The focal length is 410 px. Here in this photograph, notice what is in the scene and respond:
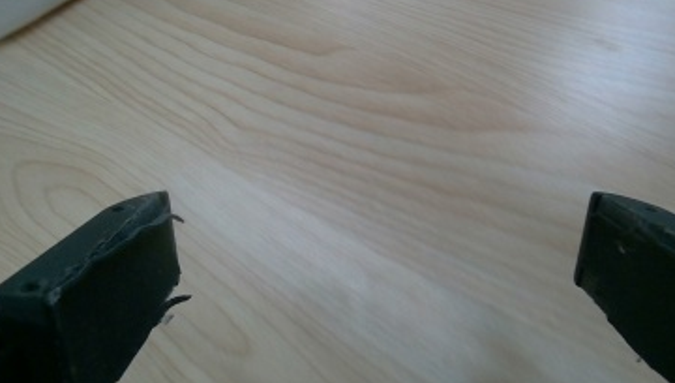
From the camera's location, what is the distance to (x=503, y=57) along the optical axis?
0.18m

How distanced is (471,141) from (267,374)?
0.355ft

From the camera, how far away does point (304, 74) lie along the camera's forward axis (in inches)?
7.18

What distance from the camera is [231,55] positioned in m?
0.19

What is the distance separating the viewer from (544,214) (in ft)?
0.45

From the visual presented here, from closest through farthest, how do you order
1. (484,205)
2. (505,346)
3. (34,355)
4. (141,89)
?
1. (34,355)
2. (505,346)
3. (484,205)
4. (141,89)

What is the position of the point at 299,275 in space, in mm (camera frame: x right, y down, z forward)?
(-12, 27, 131)

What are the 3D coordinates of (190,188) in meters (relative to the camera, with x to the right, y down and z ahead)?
(-0.055, -0.001, 0.152)

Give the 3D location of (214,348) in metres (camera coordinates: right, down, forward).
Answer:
(-0.036, 0.046, 0.121)

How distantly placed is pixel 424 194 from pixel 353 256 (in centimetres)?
3.5

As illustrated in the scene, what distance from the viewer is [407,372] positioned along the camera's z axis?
0.373 feet

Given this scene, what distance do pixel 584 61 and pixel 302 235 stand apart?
14.7cm

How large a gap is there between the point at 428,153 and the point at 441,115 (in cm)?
2.0

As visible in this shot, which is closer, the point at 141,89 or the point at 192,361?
the point at 192,361

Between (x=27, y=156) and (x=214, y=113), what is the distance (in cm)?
7.7

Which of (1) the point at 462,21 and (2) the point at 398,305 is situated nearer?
(2) the point at 398,305

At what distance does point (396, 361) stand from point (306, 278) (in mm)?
36

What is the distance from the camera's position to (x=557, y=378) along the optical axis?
0.363 feet

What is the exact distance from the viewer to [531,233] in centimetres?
13.4

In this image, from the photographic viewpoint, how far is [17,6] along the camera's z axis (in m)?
0.21

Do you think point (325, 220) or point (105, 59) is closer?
point (325, 220)

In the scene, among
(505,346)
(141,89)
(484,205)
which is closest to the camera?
(505,346)

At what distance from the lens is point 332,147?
15.8 cm
